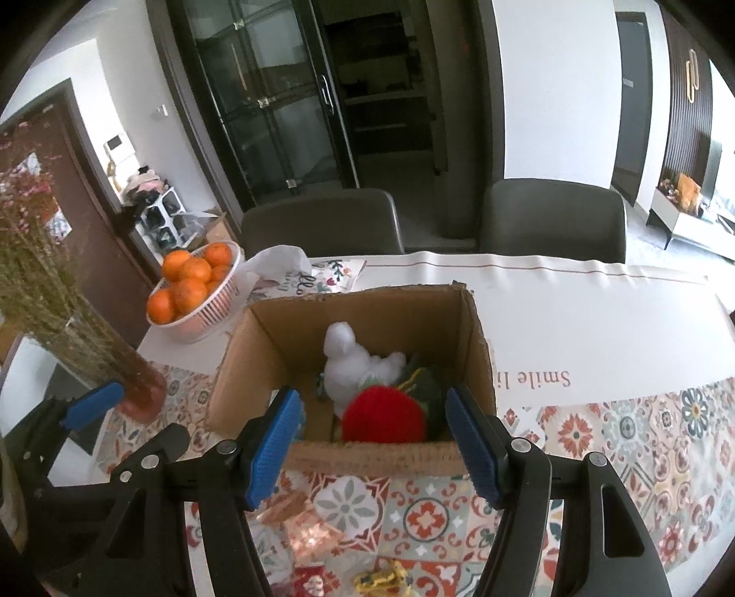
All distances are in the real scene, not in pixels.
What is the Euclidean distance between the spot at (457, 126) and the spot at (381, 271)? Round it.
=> About 114cm, straight-line.
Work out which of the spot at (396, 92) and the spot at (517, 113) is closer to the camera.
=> The closer one is the spot at (517, 113).
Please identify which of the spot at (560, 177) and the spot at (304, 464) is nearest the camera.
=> Closer: the spot at (304, 464)
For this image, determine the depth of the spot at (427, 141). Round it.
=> Estimated at 255cm.
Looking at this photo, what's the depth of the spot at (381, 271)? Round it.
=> Roughly 51cm from the viewpoint.
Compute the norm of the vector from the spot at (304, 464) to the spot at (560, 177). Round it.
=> Around 145cm, point to point.
